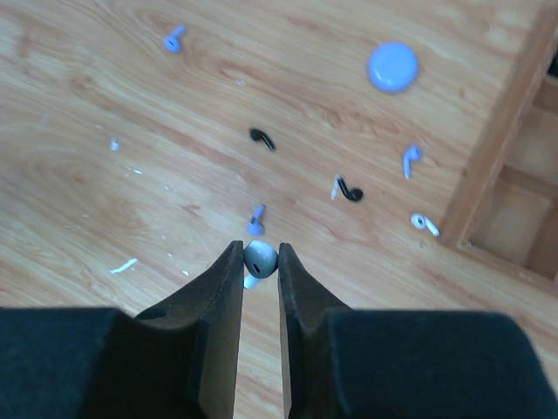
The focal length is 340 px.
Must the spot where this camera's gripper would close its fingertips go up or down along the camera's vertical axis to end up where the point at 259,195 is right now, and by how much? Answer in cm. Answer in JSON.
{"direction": "up", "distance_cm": 3.3}

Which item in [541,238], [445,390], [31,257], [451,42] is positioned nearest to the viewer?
[445,390]

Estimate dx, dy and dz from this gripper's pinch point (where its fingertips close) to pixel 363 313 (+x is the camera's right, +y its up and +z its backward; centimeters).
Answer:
(1.5, 0.9, 11.5)

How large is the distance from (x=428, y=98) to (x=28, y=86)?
45.7cm

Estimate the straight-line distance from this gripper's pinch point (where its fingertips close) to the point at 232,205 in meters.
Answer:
0.226

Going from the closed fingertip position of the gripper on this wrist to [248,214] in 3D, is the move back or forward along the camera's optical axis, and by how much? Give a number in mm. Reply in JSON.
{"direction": "forward", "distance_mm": 220}

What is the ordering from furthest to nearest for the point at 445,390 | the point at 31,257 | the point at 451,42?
the point at 31,257, the point at 451,42, the point at 445,390

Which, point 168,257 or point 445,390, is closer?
point 445,390

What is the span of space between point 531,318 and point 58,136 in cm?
55.0

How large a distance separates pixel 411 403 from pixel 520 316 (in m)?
0.404

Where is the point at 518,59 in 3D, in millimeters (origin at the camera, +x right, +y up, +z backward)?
(254, 155, -353)

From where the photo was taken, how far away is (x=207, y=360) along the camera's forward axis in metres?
0.065

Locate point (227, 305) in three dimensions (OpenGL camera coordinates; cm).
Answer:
(-1.3, -2.6, -9.2)

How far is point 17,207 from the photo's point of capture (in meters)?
0.391

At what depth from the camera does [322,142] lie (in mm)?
366

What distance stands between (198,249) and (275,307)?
0.345ft

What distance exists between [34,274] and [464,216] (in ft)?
1.524

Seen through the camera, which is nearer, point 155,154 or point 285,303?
point 285,303

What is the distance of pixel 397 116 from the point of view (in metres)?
0.360

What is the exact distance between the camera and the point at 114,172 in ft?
1.257

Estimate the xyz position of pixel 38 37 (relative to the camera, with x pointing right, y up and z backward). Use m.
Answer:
(-0.282, 0.202, -0.398)

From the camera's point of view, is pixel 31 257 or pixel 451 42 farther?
pixel 31 257

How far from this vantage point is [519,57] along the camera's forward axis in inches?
13.89

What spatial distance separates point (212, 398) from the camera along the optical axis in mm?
73

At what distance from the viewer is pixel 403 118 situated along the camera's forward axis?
1.181 ft

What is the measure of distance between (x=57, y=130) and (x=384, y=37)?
1.262 ft

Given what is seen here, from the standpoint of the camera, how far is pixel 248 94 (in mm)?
374
